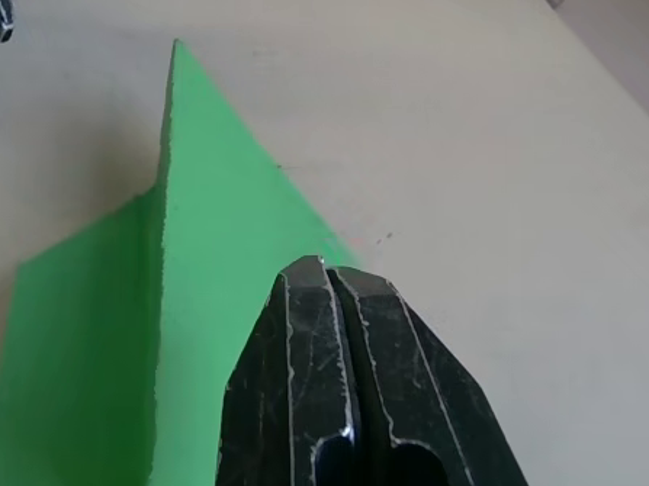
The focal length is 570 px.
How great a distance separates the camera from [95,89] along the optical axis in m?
0.195

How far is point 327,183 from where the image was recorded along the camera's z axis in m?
0.188

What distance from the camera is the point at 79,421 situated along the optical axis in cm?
12.9

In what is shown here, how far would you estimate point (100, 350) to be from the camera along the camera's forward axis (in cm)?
13.9

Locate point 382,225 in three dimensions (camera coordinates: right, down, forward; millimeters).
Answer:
(18, -6, 183)

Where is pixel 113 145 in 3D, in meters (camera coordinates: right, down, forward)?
(-0.070, -0.032, 0.183)

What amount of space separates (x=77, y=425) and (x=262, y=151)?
102mm

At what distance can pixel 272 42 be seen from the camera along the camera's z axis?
0.227m

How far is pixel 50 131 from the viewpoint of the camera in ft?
0.593

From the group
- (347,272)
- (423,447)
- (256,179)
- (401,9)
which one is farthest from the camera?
(401,9)

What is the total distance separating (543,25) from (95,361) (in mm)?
252

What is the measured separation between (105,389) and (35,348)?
0.023 metres

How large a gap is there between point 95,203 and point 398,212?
9.6 centimetres

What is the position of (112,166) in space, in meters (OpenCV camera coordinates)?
(-0.068, -0.025, 0.178)

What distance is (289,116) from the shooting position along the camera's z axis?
203 millimetres

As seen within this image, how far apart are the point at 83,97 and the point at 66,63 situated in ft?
0.066

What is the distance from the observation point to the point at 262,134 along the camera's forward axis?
19.6 centimetres

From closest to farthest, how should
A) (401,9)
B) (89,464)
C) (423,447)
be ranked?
(423,447), (89,464), (401,9)

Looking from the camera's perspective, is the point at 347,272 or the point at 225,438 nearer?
the point at 225,438

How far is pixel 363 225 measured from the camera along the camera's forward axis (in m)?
0.181

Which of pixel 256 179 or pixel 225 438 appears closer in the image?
pixel 225 438

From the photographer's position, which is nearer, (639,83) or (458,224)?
(458,224)

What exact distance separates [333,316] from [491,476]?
0.026 meters
